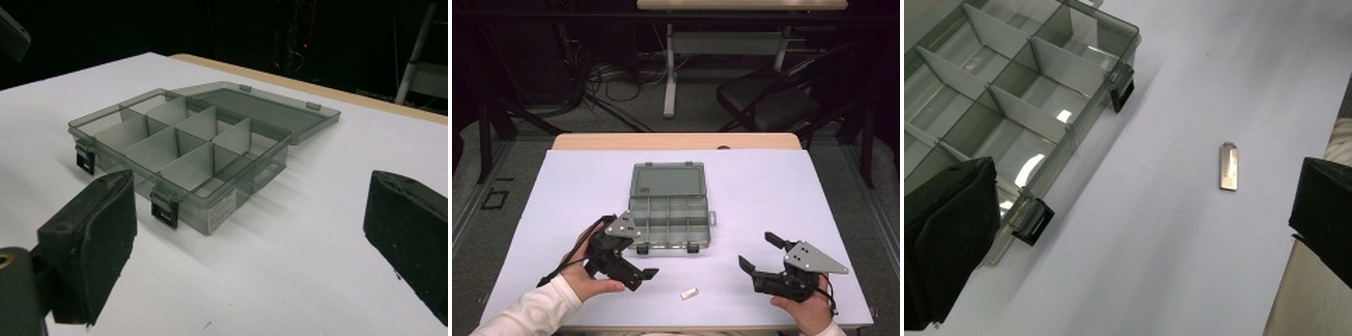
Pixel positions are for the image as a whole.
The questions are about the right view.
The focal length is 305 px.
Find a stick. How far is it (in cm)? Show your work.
Pixel: (1227, 167)
Endpoints: (1228, 141), (1228, 189)
Size in pixels = 189 − 141 = 48 px
True size ≈ 3.8 cm
Depth = focal length × true size ÷ size in pixels = 305 × 3.8 ÷ 48 = 24.1 cm
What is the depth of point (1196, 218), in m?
0.217
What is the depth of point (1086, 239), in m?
0.208
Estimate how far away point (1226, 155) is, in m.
0.233
